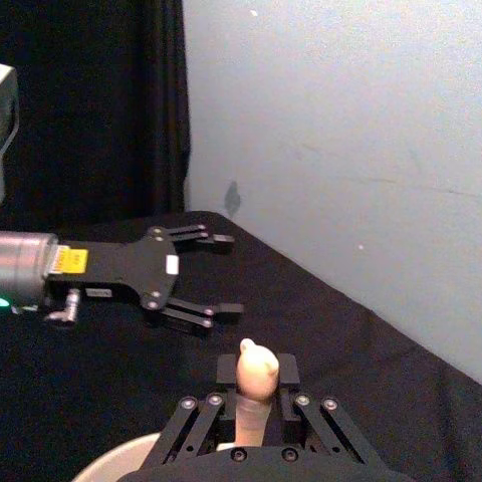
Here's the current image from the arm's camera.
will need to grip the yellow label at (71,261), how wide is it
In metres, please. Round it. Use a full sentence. The physical width of the yellow label at (71,261) comes out to 0.02 metres.
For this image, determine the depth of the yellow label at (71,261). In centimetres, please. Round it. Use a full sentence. Along the camera's viewing axis, the yellow label at (71,261) is 30 centimetres out.
